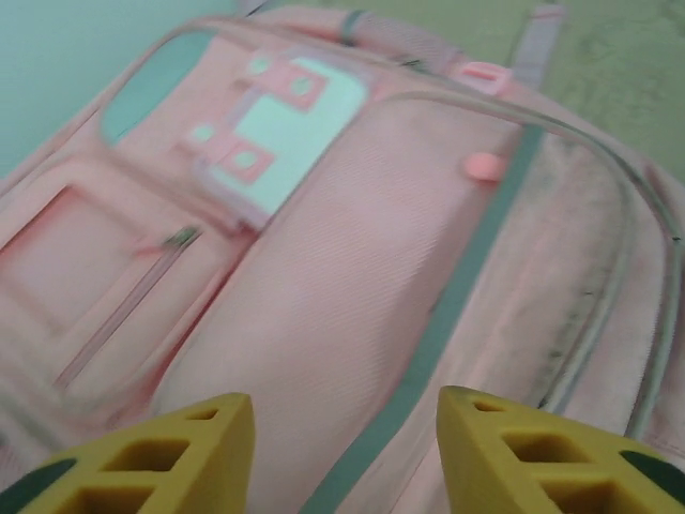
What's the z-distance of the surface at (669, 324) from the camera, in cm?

16.6cm.

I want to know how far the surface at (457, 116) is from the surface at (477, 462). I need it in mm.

197mm.

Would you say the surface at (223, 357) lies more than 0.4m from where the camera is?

No.

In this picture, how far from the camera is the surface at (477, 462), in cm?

6.8cm.

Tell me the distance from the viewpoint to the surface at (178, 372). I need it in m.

0.198m.

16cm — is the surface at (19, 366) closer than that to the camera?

No.

